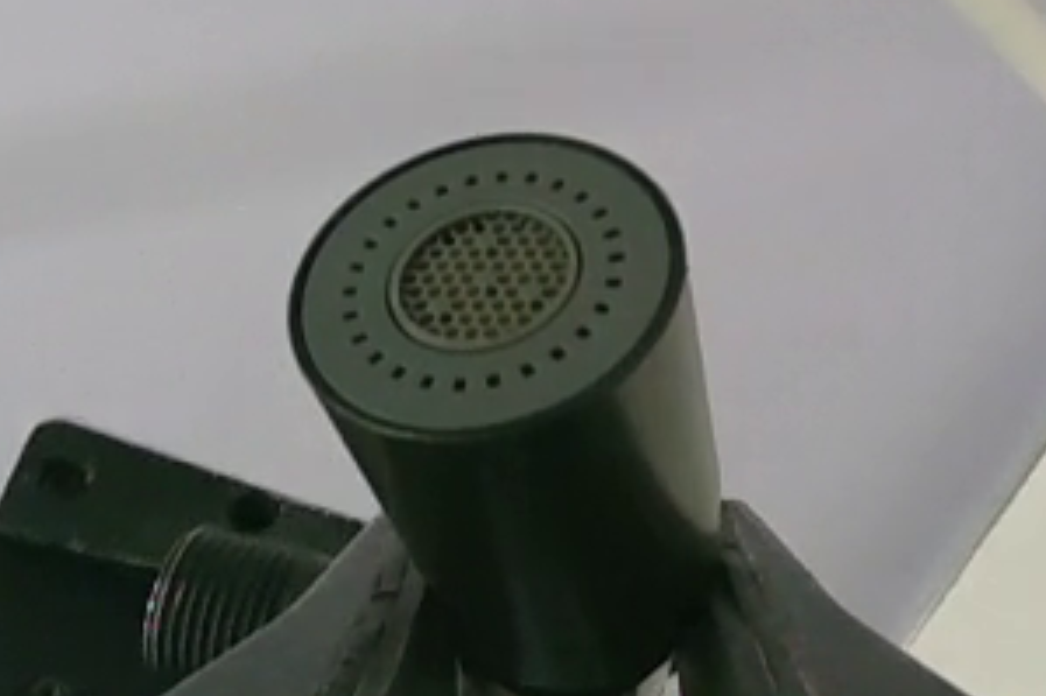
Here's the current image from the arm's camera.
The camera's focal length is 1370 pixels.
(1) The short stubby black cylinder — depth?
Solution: 9.7 cm
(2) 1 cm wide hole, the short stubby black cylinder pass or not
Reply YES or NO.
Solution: NO
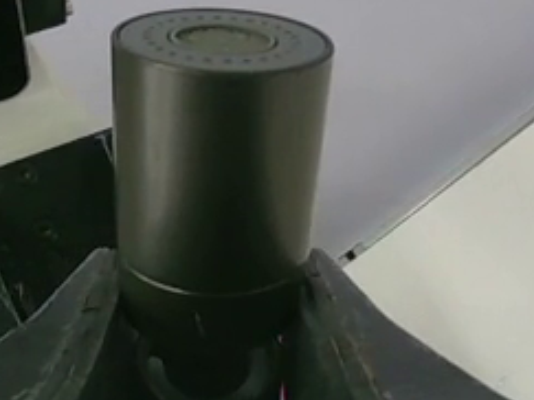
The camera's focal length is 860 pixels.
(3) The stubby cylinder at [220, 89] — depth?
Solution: 10.0 cm
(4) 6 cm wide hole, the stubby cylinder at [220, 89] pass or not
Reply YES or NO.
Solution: YES
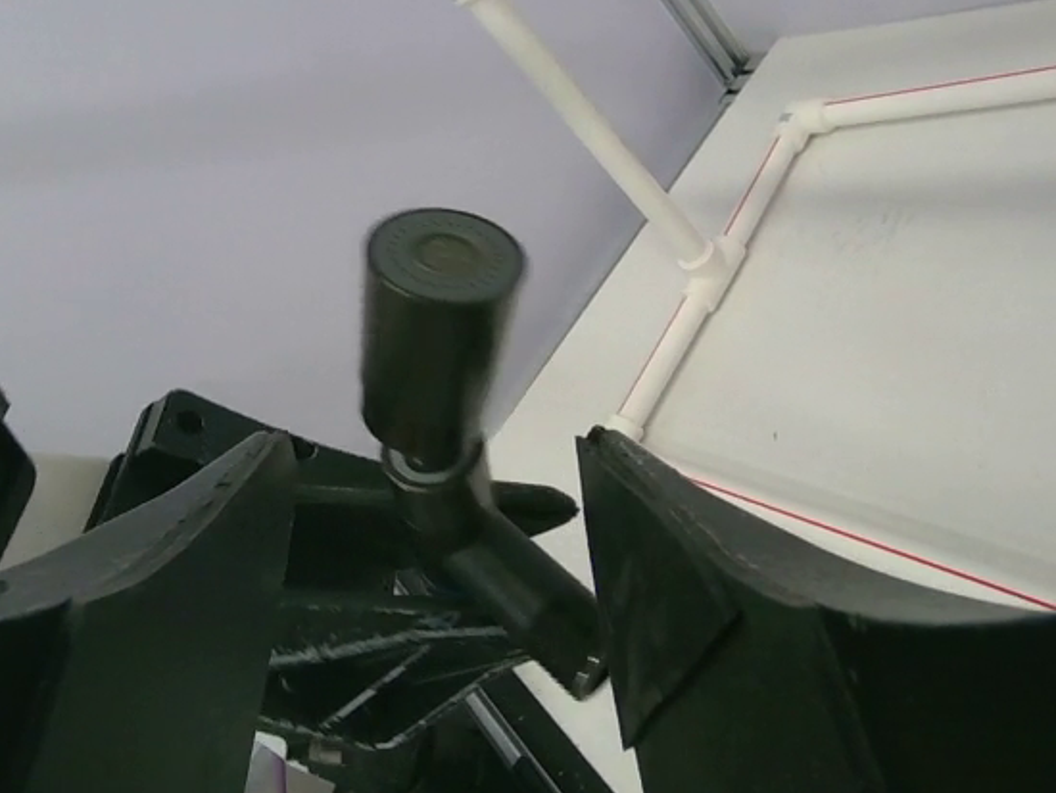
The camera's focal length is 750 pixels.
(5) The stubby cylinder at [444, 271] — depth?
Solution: 12.9 cm
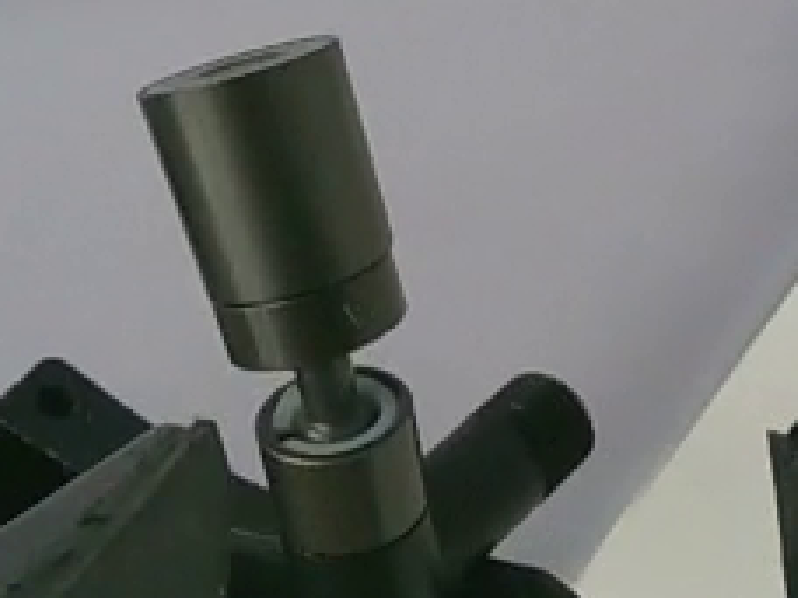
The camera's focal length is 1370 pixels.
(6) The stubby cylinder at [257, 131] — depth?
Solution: 17.2 cm
